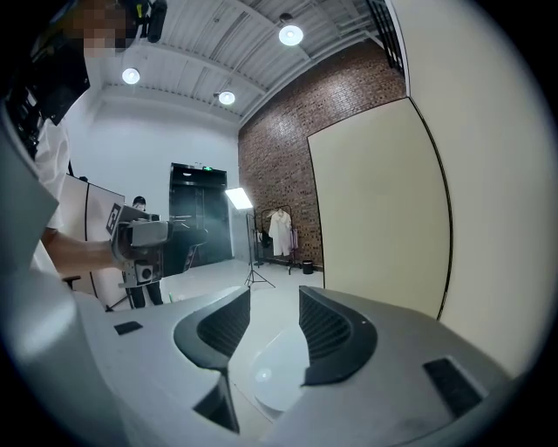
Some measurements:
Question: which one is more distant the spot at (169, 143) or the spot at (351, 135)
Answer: spot at (169, 143)

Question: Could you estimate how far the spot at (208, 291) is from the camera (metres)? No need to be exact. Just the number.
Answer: 2.0

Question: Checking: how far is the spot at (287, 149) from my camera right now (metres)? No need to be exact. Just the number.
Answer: 3.1

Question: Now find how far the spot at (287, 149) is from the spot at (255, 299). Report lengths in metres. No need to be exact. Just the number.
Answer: 3.4

